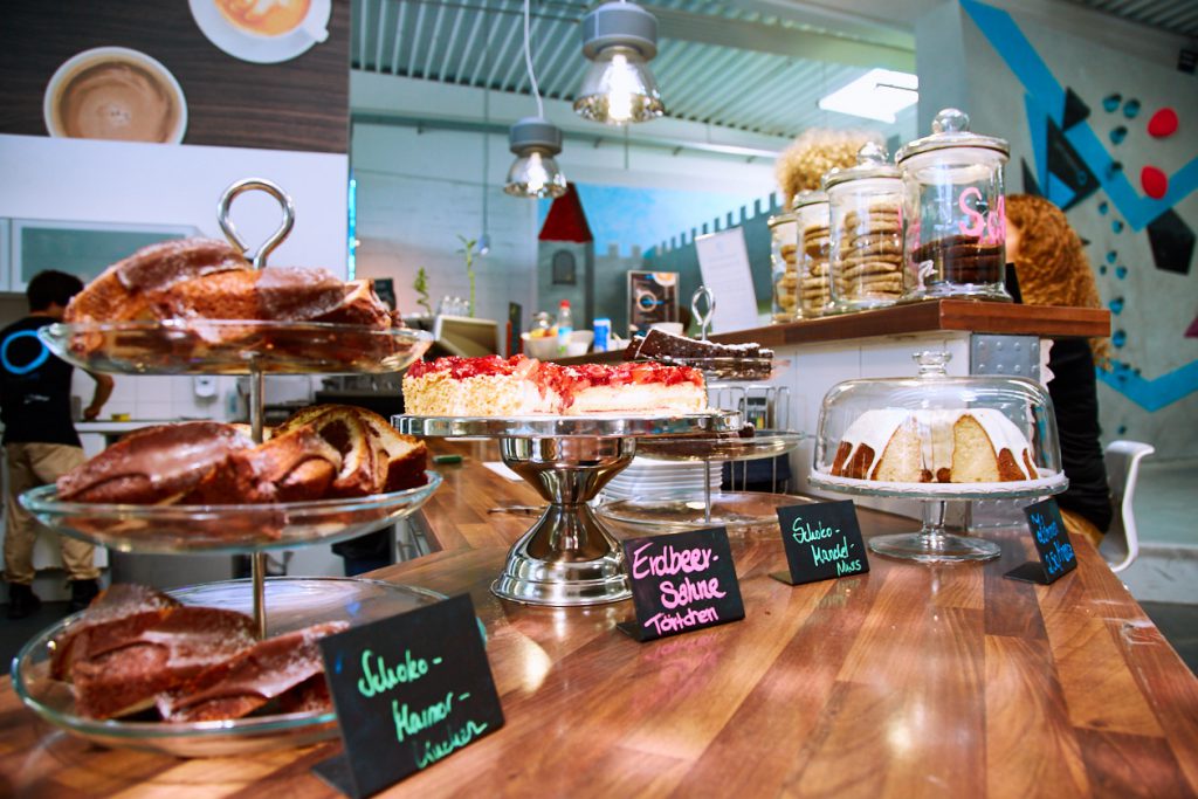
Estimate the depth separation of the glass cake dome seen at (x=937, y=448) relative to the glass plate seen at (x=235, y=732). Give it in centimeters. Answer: Approx. 49.9 cm
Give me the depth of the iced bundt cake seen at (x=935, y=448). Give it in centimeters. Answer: Approx. 107.7 cm
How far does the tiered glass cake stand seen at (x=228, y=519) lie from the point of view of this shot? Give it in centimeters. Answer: Approx. 59.7 cm
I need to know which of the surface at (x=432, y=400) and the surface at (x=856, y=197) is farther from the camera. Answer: The surface at (x=856, y=197)
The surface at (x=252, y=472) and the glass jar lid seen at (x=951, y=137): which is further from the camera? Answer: The glass jar lid seen at (x=951, y=137)
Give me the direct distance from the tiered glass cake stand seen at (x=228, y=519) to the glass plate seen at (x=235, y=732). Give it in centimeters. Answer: Approx. 12.2 cm
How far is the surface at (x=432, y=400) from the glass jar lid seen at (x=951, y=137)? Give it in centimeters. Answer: Approx. 74.4 cm
